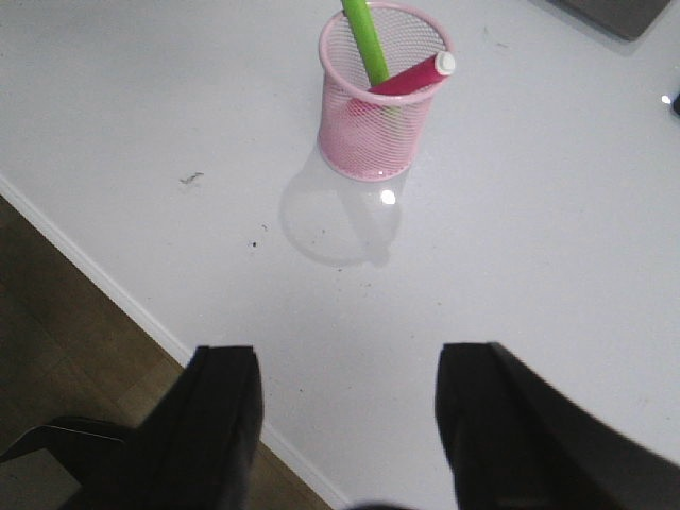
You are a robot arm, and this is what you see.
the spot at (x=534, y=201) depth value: 0.419 metres
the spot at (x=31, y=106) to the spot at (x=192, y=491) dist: 0.437 metres
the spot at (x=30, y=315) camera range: 1.143 metres
